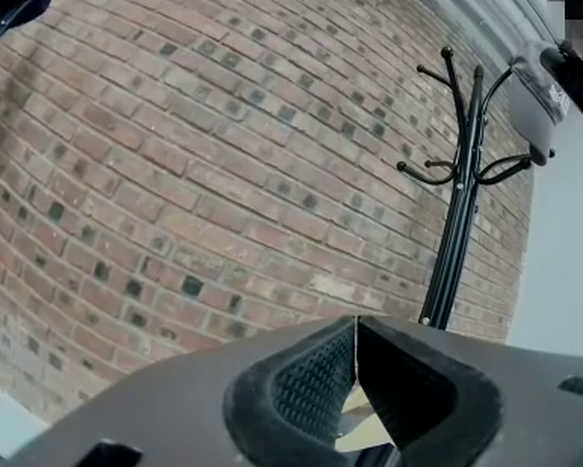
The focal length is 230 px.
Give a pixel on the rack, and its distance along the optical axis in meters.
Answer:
[452,225], 0.333 meters

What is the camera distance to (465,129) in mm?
312

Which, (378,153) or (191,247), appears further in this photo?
(378,153)

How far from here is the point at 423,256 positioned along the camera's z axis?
65.9 centimetres

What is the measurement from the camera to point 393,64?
62.3cm

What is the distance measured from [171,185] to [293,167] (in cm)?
29.3

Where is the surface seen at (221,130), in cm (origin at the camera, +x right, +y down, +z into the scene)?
(-18.0, -24.3, 53.3)

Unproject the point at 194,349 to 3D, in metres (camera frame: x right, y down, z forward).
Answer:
(-0.240, 0.276, 0.534)

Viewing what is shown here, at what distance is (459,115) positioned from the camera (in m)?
0.30

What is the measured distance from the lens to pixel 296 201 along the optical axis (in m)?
0.57

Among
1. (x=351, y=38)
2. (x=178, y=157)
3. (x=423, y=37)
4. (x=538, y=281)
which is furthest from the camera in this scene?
(x=538, y=281)

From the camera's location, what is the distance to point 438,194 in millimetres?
670

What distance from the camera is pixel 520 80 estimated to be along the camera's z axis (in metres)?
0.20

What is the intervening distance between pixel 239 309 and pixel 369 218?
0.41 metres

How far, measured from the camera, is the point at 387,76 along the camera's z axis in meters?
0.62

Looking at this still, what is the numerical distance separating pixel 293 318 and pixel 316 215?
268 mm

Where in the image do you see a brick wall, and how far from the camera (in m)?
[172,121], 0.509 m

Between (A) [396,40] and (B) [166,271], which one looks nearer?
(B) [166,271]

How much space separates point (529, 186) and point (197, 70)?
1651mm
